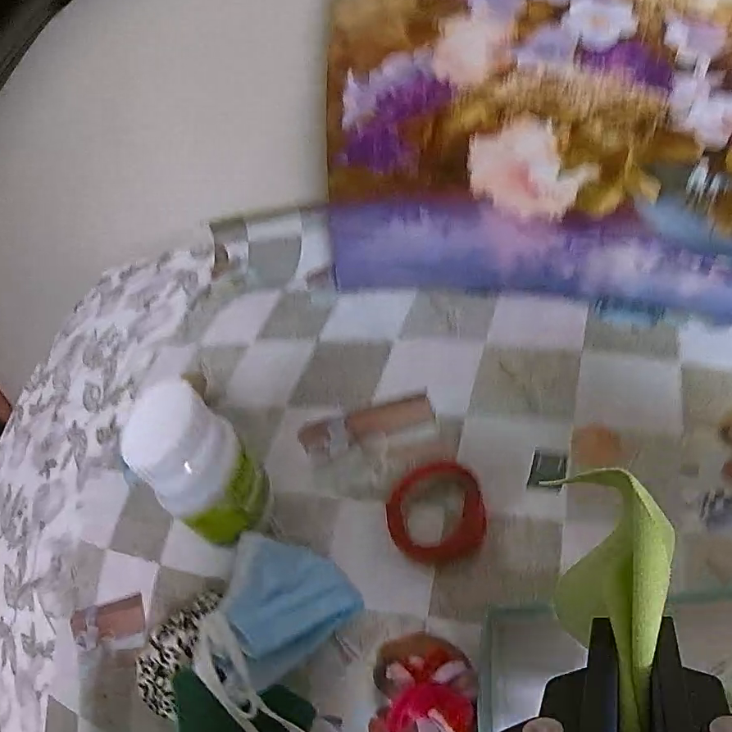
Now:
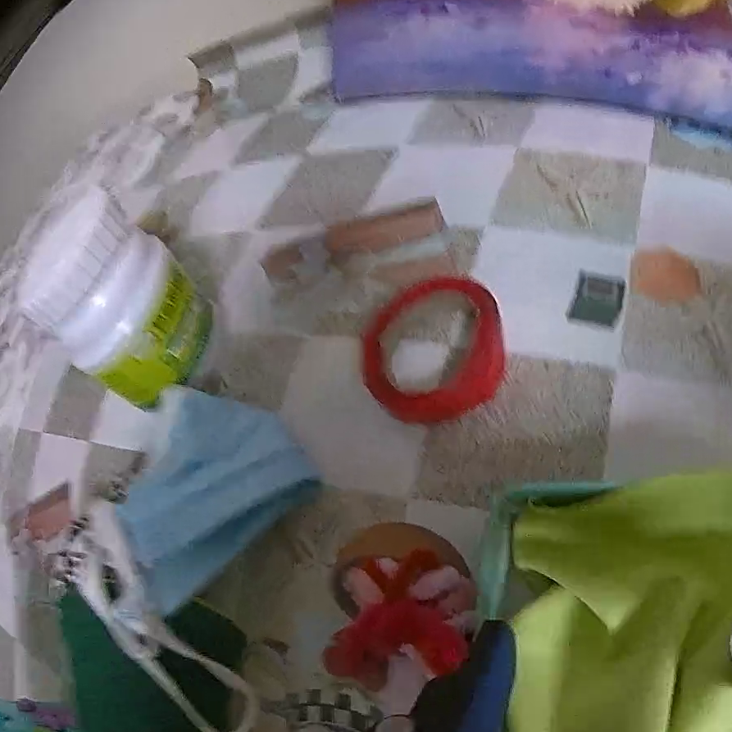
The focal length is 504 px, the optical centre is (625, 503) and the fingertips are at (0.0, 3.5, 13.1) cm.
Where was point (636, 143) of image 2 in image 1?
[573, 331]
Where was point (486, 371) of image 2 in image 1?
[474, 527]
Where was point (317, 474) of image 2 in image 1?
[361, 600]
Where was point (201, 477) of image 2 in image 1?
[283, 600]
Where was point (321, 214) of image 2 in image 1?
[339, 398]
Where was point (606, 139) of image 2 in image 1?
[551, 330]
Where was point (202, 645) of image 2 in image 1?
[285, 714]
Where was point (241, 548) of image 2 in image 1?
[309, 650]
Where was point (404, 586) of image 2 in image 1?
[428, 674]
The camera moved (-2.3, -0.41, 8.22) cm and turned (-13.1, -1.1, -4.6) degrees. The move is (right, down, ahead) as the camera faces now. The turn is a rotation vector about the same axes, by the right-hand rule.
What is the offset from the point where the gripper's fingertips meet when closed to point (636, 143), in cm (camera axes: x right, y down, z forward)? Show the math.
Match in image 1: (573, 331)
Lens distortion: too large to triangulate
Depth by eye ≈ 21.6 cm
Right of the camera ≈ 0.6 cm
Down from the camera ≈ -19.0 cm
Offset = (right, down, depth) − fingertips = (0.6, -19.0, 21.6) − (0.0, 3.5, 13.1) = (0.6, -22.5, 8.5) cm
Between the fingers? no
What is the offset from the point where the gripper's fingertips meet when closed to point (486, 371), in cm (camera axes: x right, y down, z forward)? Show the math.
Match in image 1: (474, 527)
Lens distortion: too large to triangulate
Depth by eye ≈ 16.3 cm
Right of the camera ≈ -4.7 cm
Down from the camera ≈ -4.5 cm
Offset = (right, down, depth) − fingertips = (-4.7, -4.5, 16.3) − (0.0, 3.5, 13.1) = (-4.7, -8.0, 3.2) cm
Between the fingers? no
